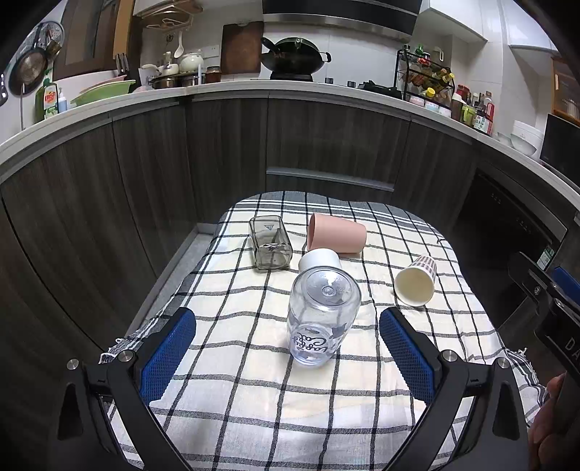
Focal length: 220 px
Where along the depth axis is the point at 281,284, counting from the camera (meters)? Just the number.
=> 0.360
Distance from camera to the pink cup seen at 335,233: does it exceed 0.7 m?
=> no
The checked cloth seen at 253,398 is how far from the camera (meters)? Just the number.
=> 0.210
Compare the point at 438,277 with the white cup seen at 319,259: which one is closer to the camera?
=> white cup seen at 319,259
Which has the larger depth value, the checked paper cup seen at 415,284 or the point at 368,370?
=> checked paper cup seen at 415,284
What's the distance from my viewpoint to the point at 418,166 (meters)? Just the number.
=> 0.823
Of the point at 325,149 and the point at 236,391, which lies nearer to the camera?
=> point at 236,391
Is the point at 193,142 less than 0.4 m out from the lens?
=> no
